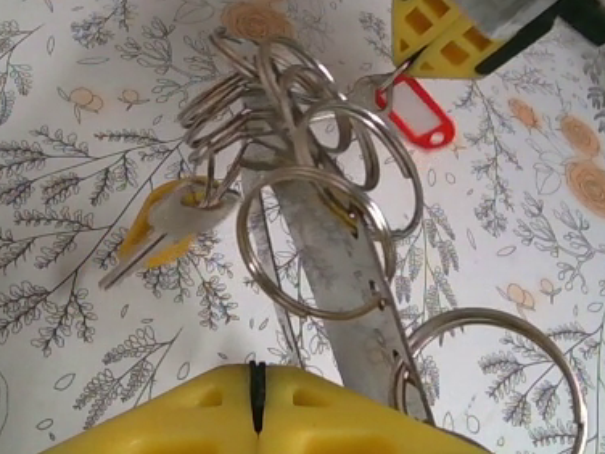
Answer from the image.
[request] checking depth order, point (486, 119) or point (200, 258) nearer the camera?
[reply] Point (200, 258).
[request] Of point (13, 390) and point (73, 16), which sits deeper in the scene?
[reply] Point (73, 16).
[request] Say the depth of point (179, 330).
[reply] 20.9 cm.
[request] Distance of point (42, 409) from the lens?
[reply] 17.9 cm.
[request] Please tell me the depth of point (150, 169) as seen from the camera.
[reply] 23.8 cm.
